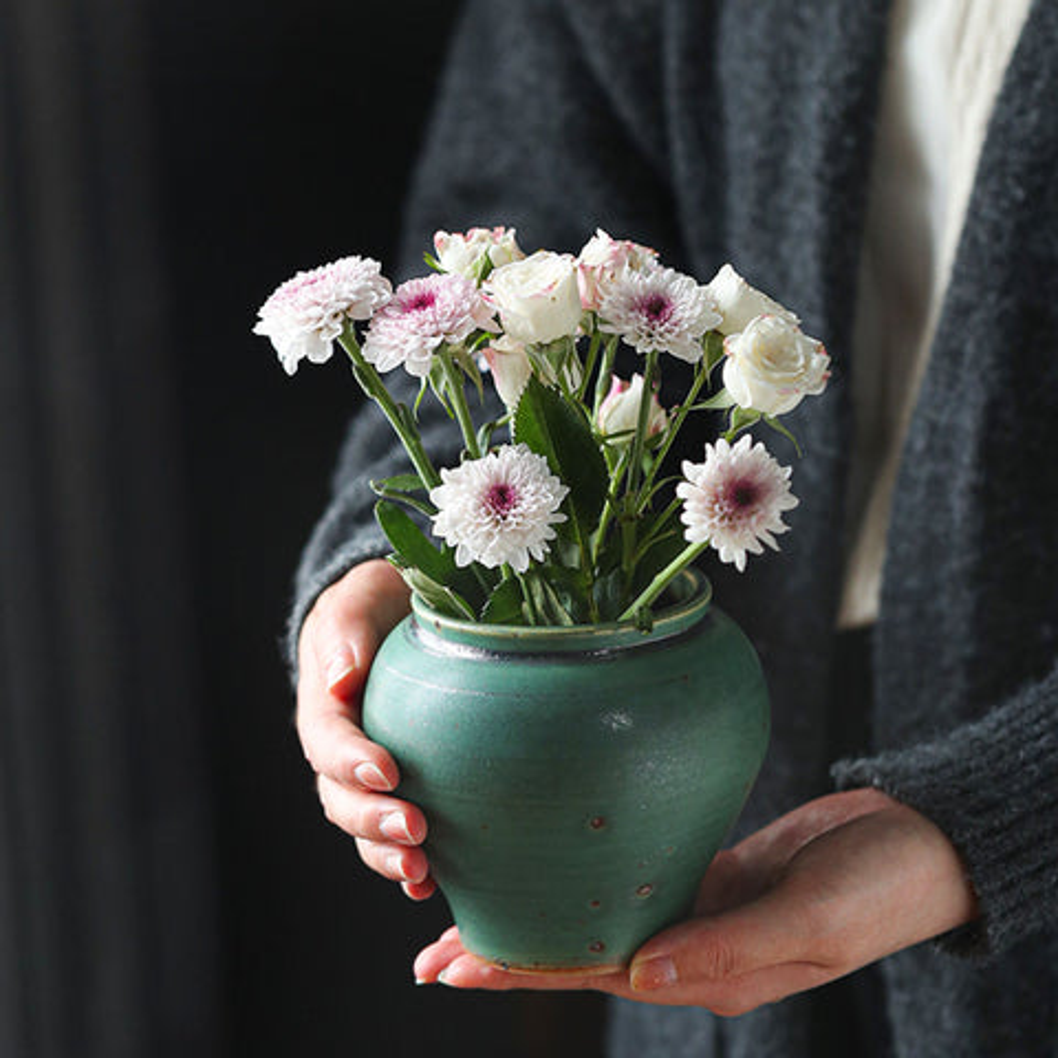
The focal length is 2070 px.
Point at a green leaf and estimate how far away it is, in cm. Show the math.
Position in the image: (565, 450)
Edge pixels: (530, 380), (598, 523)
Apparent size = sqrt((598 - 530)**2 + (523 - 380)**2) = 158 px
Physical size ~ 4.7 cm
Depth = focal length * physical size / apparent size = 2070 * 4.7 / 158 = 61.6 cm
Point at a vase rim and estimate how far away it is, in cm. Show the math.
Position in the image: (576, 633)
Edge pixels: (419, 627), (708, 607)
Apparent size = sqrt((708 - 419)**2 + (627 - 607)**2) = 290 px
Physical size ~ 8.6 cm
Depth = focal length * physical size / apparent size = 2070 * 8.6 / 290 = 61.4 cm
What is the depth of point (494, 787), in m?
0.604
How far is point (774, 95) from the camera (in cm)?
86.9
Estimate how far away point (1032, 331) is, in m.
0.779
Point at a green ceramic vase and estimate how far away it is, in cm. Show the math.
Position in the image: (571, 770)
Edge pixels: (426, 814), (765, 708)
Apparent size = sqrt((765 - 426)**2 + (814 - 708)**2) = 355 px
Physical size ~ 10.6 cm
Depth = focal length * physical size / apparent size = 2070 * 10.6 / 355 = 61.8 cm
